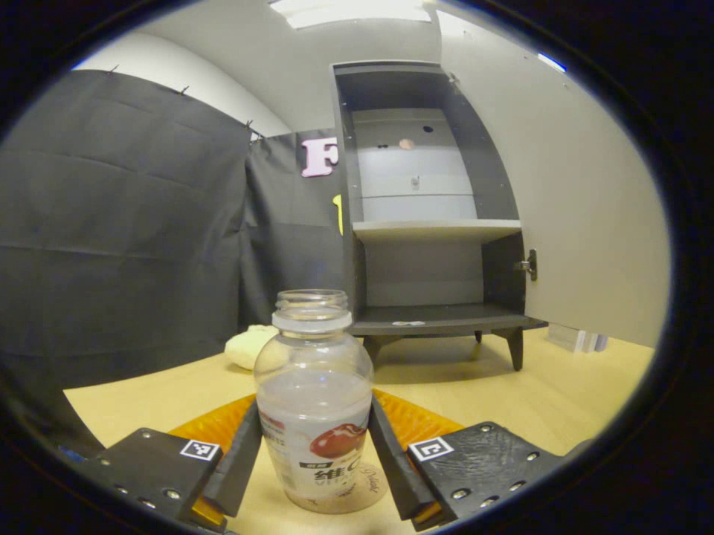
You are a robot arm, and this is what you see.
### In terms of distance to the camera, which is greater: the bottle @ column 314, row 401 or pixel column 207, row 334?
pixel column 207, row 334

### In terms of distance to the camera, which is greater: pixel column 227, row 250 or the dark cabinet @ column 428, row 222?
pixel column 227, row 250

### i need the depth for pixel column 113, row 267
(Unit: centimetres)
52.3

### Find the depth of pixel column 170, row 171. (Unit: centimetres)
73.1

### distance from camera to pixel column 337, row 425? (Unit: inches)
3.5

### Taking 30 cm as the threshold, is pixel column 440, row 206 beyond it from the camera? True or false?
True

